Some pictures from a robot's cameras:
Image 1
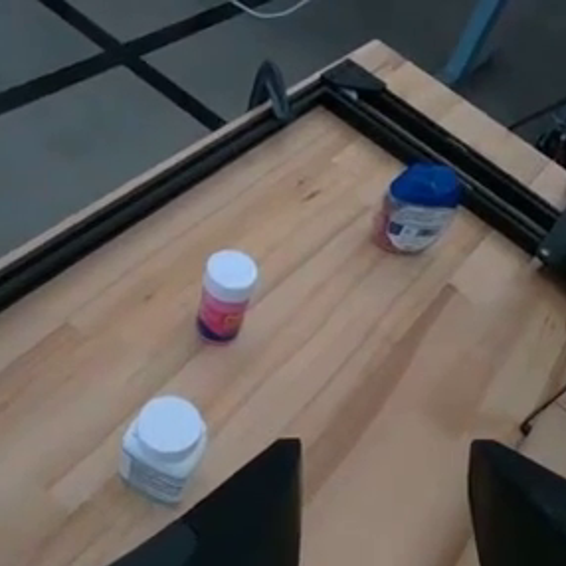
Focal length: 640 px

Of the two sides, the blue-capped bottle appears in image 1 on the right.
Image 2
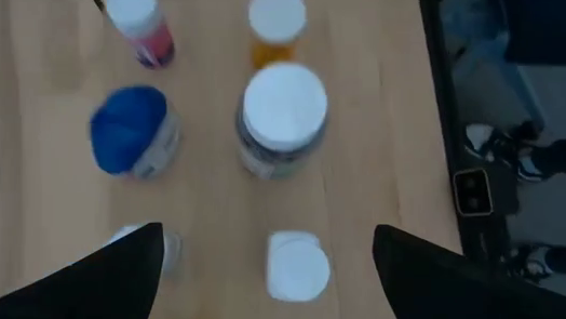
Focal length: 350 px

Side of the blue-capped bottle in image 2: left.
